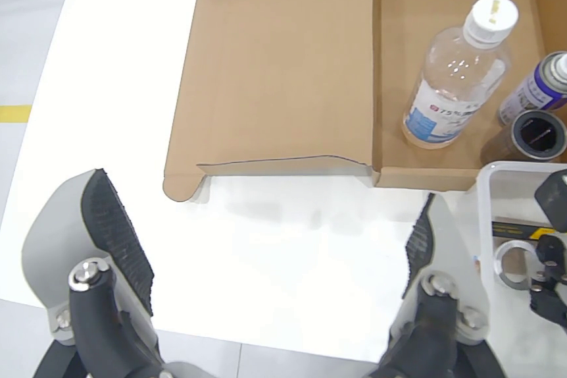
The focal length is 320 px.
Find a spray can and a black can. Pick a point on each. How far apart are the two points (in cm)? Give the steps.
Spray can: pixel (546, 88), depth ≈ 27.6 cm
Black can: pixel (540, 137), depth ≈ 29.5 cm
Offset in the image plane ≈ 4.3 cm
Depth offset = 29.5 - 27.6 = 1.9 cm
Distance = √(offset in the image plane² + depth offset²) = √(4.3² + 1.9²) = 4.7 cm
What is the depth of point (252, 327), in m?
0.363
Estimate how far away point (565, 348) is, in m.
0.299
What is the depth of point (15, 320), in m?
1.246
